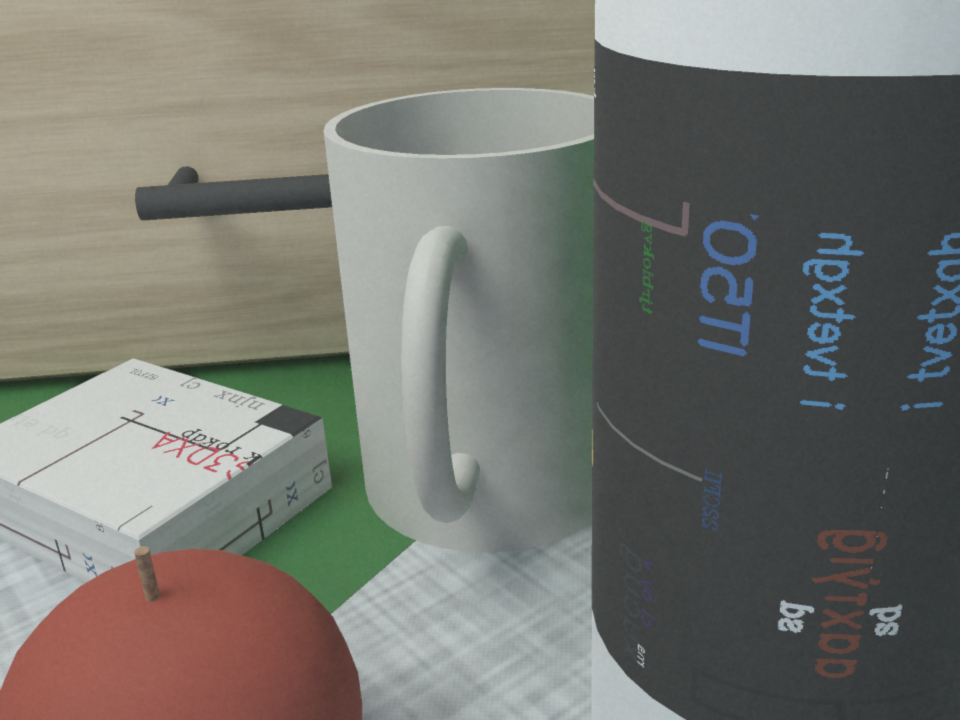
> What's the range from the camera to the mug at 493,315? (in m)
roughly 0.247 metres
> Estimate the distance between the camera and point 755,469. (in m)
roughly 0.142 metres
> depth of the box at 153,469
(in m)
roughly 0.276 metres
> Point 8,705 — depth? (in m)
roughly 0.166 metres
> Now find how far the mug at 493,315 is from the box at 153,469. (in m)
roughly 0.108 metres
> I want to know how far point 509,156 is from the camera. (in m)
roughly 0.229 metres
> Between point 222,252 and point 373,112, which is nearer the lens?
point 373,112
